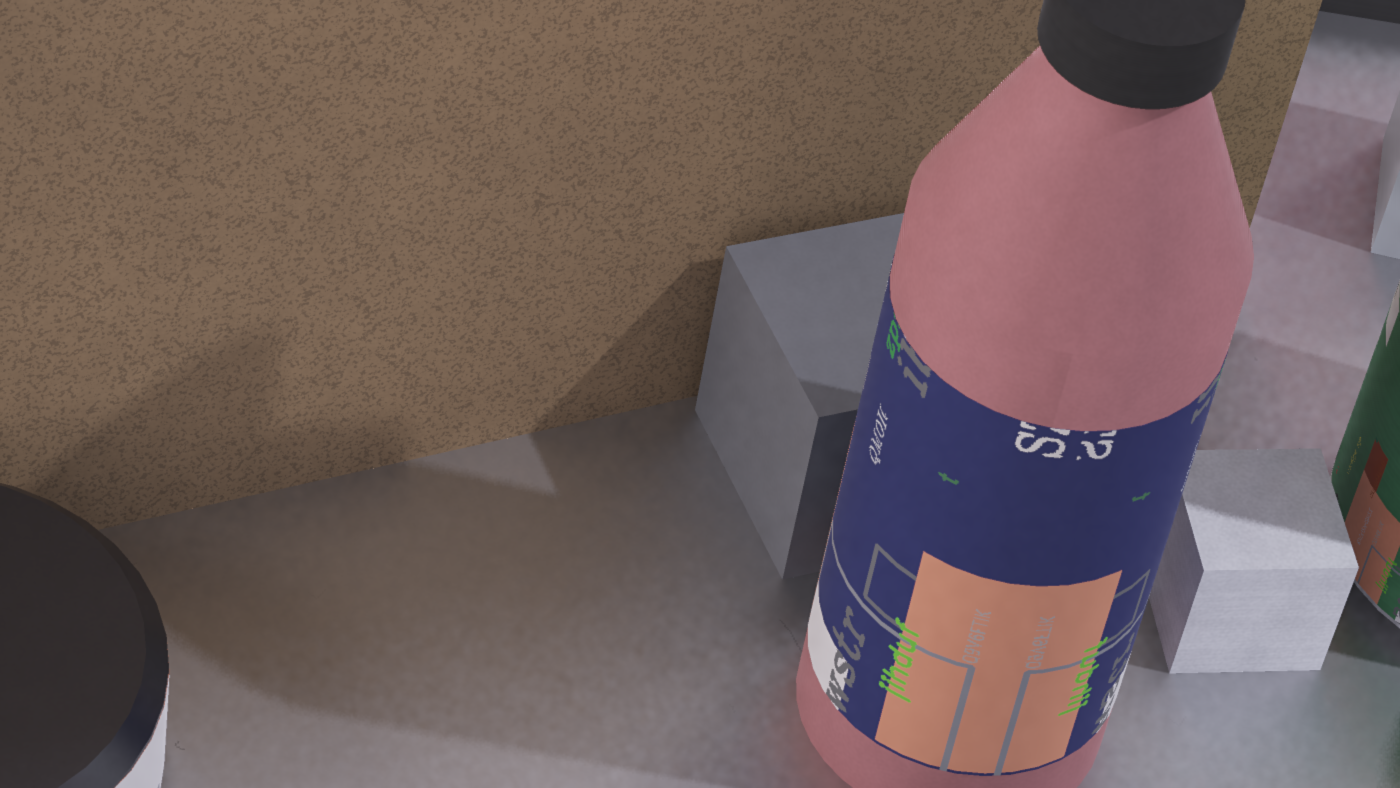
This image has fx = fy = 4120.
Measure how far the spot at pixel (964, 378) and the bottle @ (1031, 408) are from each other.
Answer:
around 1.2 centimetres
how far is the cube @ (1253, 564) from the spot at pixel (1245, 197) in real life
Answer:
around 10.5 centimetres
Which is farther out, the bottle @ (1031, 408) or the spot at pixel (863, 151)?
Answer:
the spot at pixel (863, 151)
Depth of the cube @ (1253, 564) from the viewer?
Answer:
around 74.9 centimetres
